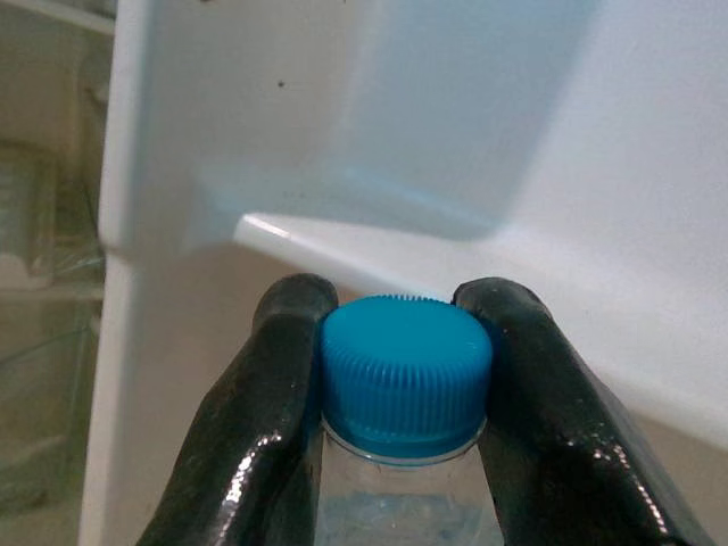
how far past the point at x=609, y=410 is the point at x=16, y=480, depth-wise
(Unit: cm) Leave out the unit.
31
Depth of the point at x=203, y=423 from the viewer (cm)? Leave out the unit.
6
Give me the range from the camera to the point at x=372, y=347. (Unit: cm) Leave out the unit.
7
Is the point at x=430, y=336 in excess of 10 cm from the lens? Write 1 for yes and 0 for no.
0
